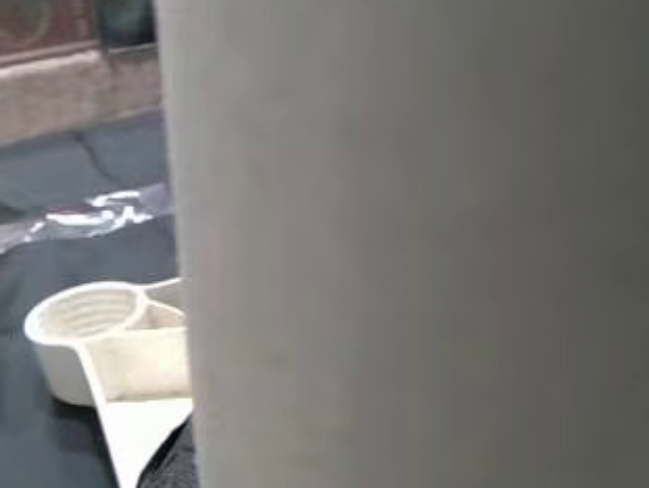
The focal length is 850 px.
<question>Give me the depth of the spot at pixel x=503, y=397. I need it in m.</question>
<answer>Roughly 0.048 meters.</answer>
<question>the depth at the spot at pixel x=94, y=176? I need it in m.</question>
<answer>0.698 meters, roughly.</answer>
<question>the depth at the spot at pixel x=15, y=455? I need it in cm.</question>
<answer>39.1 centimeters.</answer>
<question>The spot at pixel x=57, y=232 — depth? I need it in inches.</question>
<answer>Roughly 23.5 inches.</answer>
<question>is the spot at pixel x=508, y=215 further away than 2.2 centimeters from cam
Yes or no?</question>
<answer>Yes</answer>
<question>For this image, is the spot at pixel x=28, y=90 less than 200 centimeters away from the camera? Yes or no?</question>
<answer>Yes</answer>
